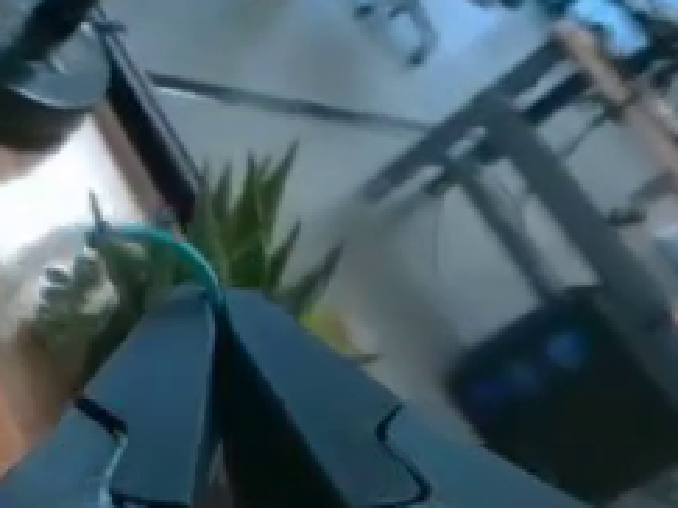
- Where along the depth axis is the point at (509,347), counting from the camera? (Unit: meters) No need to be exact. Digits only.
= 2.7
- Estimate the real-world distance between the point at (587,40) and the point at (481,9). (Unit: meters) No need to be exact. Digits only.
= 1.2
- Which of the point at (481,9) and the point at (657,199) is at the greater distance from the camera?
= point at (481,9)
- Which one is farther, camera-wise: the point at (375,199) or the point at (523,23)?
= point at (523,23)
